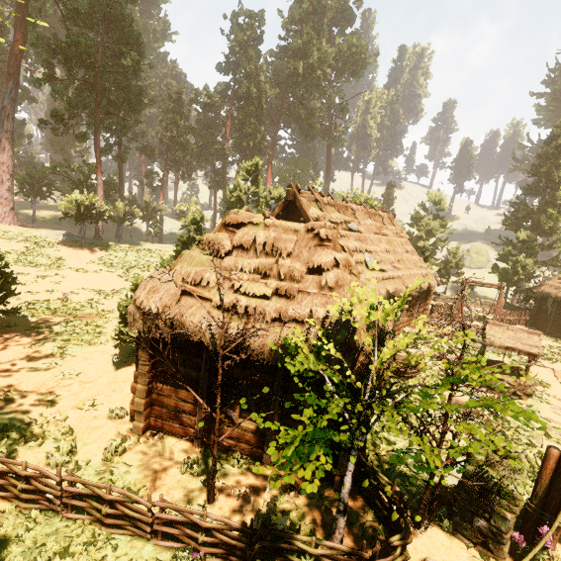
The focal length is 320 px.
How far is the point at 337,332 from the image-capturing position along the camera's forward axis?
7138 mm

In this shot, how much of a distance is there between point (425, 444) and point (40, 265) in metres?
29.6

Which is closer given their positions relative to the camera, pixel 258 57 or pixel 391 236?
pixel 391 236

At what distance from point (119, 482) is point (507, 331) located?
16.3 meters

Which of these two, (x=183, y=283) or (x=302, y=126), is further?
(x=302, y=126)

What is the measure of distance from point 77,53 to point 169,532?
41.9m

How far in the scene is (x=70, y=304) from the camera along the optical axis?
18206mm

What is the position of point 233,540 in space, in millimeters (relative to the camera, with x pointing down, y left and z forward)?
(4723, 855, 5806)

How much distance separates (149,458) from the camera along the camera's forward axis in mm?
8285

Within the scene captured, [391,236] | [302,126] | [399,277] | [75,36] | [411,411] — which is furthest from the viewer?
[302,126]

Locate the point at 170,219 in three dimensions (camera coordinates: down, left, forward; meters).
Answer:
(-13.54, 24.23, 68.78)

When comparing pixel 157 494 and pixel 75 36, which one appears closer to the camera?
pixel 157 494

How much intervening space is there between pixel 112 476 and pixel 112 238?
4203 cm

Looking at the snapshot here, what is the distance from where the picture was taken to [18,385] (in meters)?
10.6

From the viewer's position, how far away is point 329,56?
52.8 metres

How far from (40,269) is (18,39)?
2436 cm

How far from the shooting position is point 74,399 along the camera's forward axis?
33.9 ft

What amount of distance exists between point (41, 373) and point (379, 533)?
39.3 feet

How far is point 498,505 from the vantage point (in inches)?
264

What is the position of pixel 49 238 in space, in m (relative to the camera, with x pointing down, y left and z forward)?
(-4.22, 23.32, 31.34)

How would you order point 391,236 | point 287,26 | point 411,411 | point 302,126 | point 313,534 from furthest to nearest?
point 302,126
point 287,26
point 391,236
point 313,534
point 411,411

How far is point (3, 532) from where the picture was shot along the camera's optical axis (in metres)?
5.95

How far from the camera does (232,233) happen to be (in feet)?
29.8
